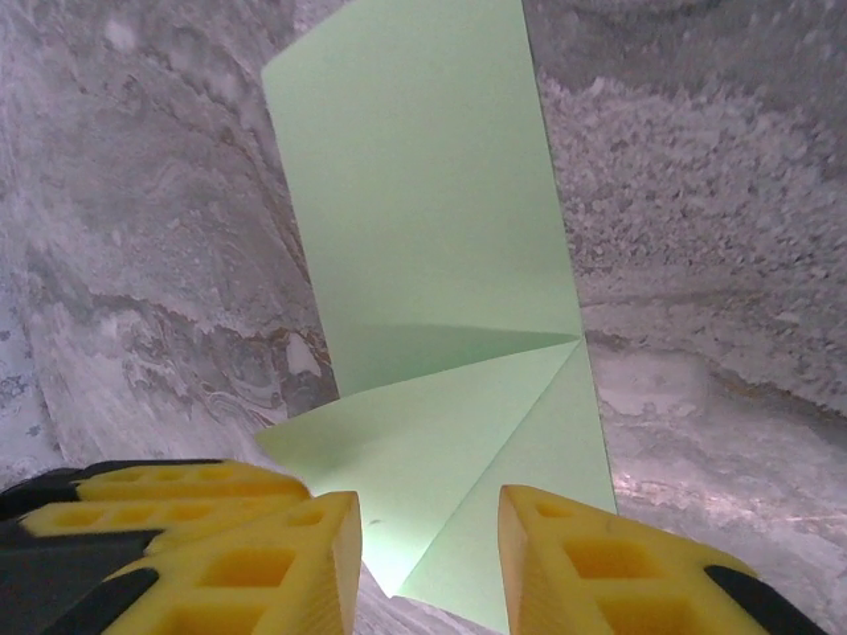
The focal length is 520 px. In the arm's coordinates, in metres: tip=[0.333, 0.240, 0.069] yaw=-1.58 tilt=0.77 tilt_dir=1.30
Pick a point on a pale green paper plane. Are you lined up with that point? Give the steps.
Pale green paper plane: pixel (404, 105)
Going straight down, the gripper lands at: (569, 417)
Error right in the picture ≈ -0.051 m
Error up in the picture ≈ 0.079 m
Picture right, in the arm's axes = (cos(yaw), sin(yaw)) = (cos(-1.58), sin(-1.58)) = (-0.009, -1.000)
Picture up, in the arm's axes = (-sin(yaw), cos(yaw)) = (1.000, -0.009)
Move = error right × picture right + error up × picture up = -0.051 × (-0.009, -1.000) + 0.079 × (1.000, -0.009) = (0.079, 0.050) m
Target = tip + move = (0.333, 0.240) + (0.079, 0.050) = (0.412, 0.290) m
Distance to move = √(0.079² + 0.050²) = 0.093 m
Lined up (within 0.02 m)? 0.093 ≥ 0.02, so no
